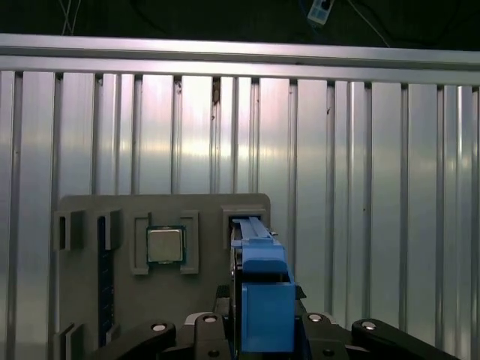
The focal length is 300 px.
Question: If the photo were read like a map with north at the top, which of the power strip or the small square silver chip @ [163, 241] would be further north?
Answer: the power strip

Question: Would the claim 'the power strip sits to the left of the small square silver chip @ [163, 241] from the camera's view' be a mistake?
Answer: yes

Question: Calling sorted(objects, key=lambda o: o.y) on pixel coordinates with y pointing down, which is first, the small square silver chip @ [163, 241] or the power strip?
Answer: the power strip

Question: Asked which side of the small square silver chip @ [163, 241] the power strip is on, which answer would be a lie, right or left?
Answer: left

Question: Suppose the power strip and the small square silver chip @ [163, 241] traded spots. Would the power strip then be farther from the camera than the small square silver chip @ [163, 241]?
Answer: no

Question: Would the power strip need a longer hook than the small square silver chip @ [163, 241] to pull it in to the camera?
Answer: yes

